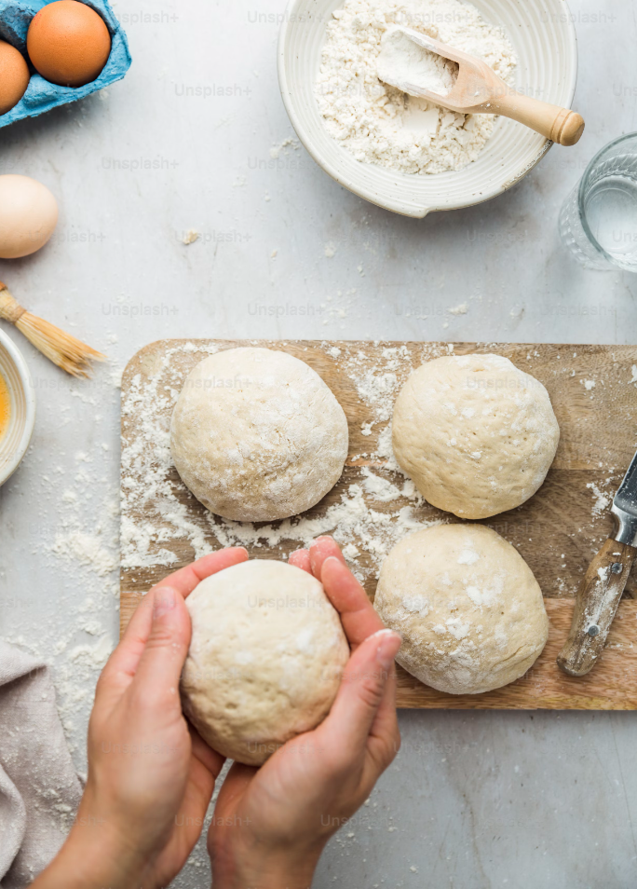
Operator: At what distance from the camera does the point at (581, 455) appear?
Robot: About 568 mm from the camera.
Operator: In terms of distance to the camera, which is greater: the dough ball @ (260, 658) or the wooden scoop?
Robot: The wooden scoop is further.
Operator: Range to the point at (220, 376)?
Robot: Looks like 531 mm.
Operator: what depth is the point at (578, 294) at
Robot: About 592 mm.
Operator: Distance of the point at (76, 131) from camera < 300 mm? Answer yes or no.
Robot: No.
